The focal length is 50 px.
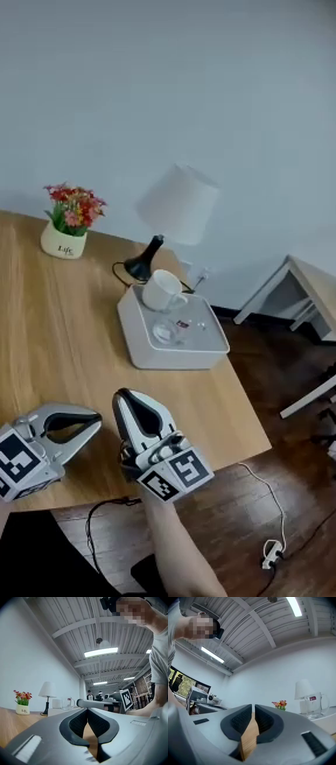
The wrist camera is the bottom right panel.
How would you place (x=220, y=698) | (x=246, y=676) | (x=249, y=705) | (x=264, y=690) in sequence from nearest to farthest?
(x=249, y=705) < (x=264, y=690) < (x=246, y=676) < (x=220, y=698)

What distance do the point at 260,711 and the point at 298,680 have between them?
1.19 m

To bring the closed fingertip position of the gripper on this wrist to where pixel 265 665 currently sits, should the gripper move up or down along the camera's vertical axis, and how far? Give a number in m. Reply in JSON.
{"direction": "up", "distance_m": 0.563}

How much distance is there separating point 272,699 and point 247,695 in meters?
0.84

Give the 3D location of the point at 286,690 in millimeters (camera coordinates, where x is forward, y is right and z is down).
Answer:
(914, 732, 214)

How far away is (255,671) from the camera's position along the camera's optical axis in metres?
1.79

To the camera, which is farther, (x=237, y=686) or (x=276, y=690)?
(x=237, y=686)

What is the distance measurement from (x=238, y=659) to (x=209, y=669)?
7.205 ft

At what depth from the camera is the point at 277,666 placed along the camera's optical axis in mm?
1246

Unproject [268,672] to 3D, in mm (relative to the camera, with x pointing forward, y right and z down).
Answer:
(1373, 487, -241)

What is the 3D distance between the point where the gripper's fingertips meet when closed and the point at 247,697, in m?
1.54

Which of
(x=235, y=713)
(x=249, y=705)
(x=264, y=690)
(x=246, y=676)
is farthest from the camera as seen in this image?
(x=246, y=676)

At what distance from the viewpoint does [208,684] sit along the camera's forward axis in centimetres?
255.3

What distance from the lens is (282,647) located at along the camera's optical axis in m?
1.20

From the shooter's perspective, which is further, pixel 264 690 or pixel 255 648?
pixel 255 648

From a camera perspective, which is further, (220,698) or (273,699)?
(220,698)

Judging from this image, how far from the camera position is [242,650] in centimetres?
196.5

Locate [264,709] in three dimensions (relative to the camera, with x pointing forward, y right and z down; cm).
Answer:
(7.6, 2.0, 4.9)

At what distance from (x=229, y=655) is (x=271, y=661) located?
1815 millimetres

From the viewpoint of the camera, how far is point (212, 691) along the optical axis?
8.655 ft

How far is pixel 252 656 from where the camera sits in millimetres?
2068

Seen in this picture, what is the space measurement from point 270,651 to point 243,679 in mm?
1479

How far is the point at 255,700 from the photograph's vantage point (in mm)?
1331

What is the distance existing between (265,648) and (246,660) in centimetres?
101.8

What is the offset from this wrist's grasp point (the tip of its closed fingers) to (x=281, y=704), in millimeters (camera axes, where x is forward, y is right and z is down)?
(318, 301, 180)

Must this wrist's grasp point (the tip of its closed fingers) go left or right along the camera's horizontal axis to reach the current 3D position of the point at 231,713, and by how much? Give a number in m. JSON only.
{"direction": "left", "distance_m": 0.022}

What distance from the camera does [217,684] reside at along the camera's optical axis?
293.5cm
